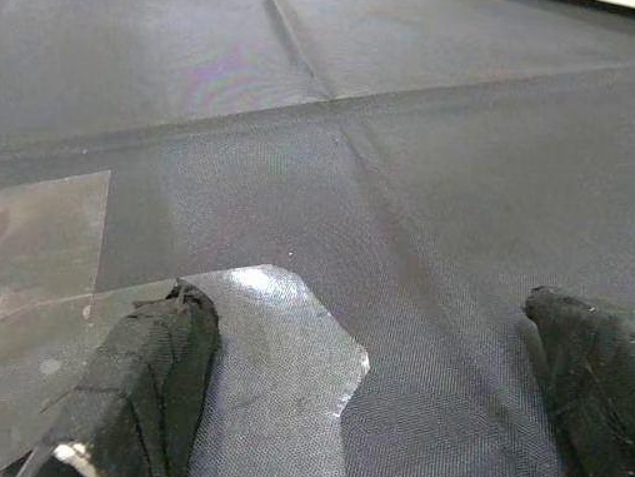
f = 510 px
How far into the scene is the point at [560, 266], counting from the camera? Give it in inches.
4.7 in.

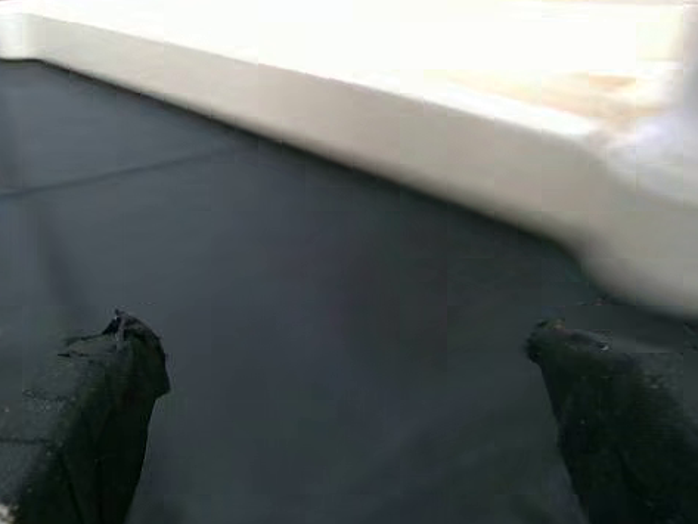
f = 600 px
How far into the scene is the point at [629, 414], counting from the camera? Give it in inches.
3.1 in.

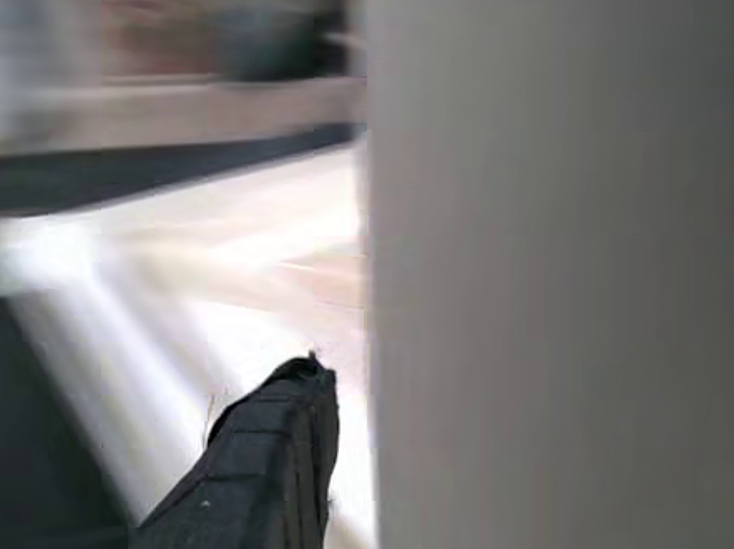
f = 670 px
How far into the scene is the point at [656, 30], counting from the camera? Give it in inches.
1.4 in.

